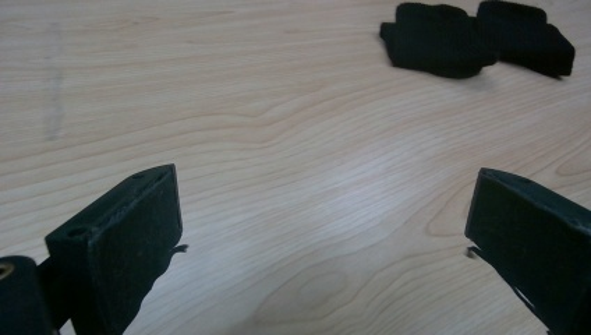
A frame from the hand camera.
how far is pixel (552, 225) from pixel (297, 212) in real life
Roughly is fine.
About 111 mm.

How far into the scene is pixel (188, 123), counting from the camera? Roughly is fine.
Somewhere near 197 mm.

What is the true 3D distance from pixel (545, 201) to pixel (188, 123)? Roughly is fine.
Close to 184 mm.

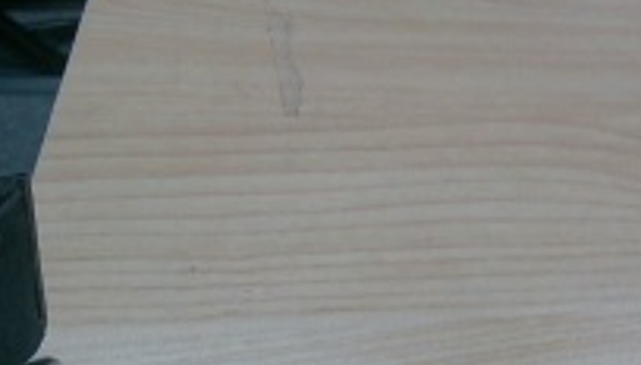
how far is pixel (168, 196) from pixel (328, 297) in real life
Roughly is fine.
About 59 mm.

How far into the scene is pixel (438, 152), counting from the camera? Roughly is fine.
Somewhere near 223 mm.

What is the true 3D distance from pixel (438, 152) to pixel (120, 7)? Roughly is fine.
Close to 155 mm.

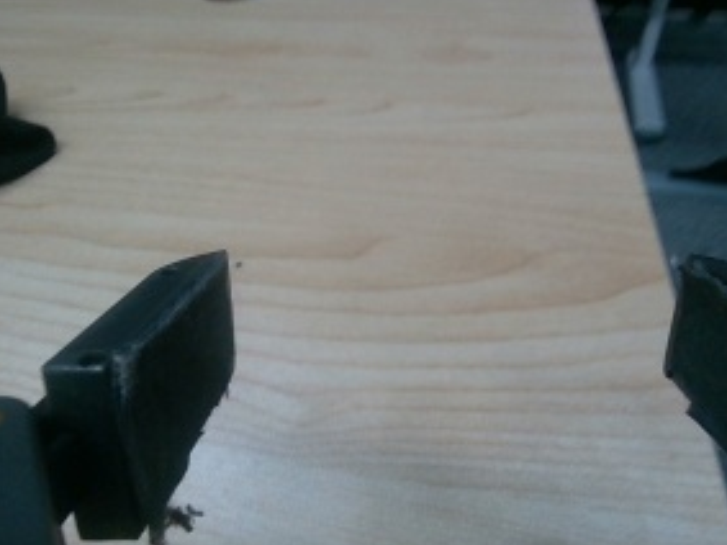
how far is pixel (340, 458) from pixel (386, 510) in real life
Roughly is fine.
About 17 mm.

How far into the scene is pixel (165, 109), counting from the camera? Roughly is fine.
Somewhere near 274 mm.

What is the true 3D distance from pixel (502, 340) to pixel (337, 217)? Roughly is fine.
Close to 78 mm.

